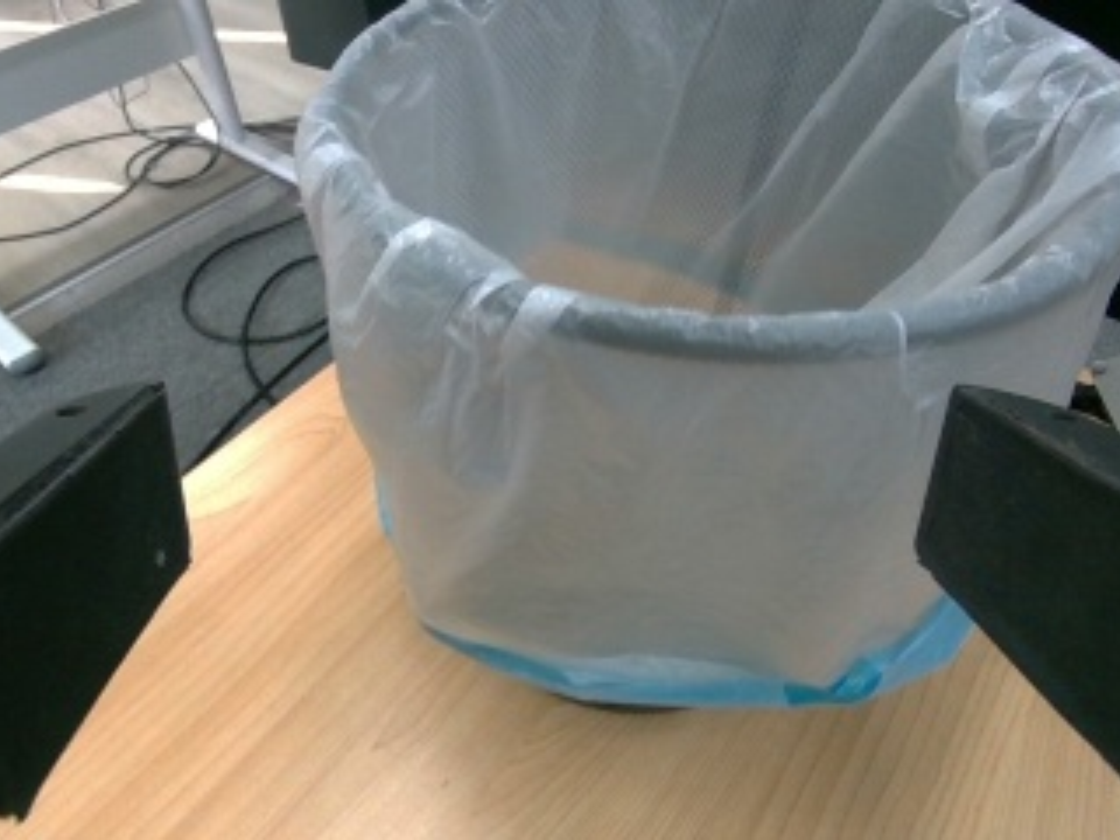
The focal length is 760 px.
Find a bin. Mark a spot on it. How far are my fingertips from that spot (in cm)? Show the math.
Where the fingertips would meet: pixel (571, 433), depth ≈ 11.2 cm
Bin: pixel (813, 330), depth ≈ 15.2 cm
Ahead = object depth - fingertip depth = 15.2 - 11.2 = 4.0 cm
Right of the fingertips ≈ 5.2 cm
Down from the fingertips ≈ -2.0 cm
Distance = √(ahead² + right² + down²) = √(4.0² + 5.2² + (-2.0)²) = 6.9 cm
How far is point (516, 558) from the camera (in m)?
0.227
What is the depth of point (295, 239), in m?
1.720
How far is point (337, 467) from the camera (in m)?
0.478
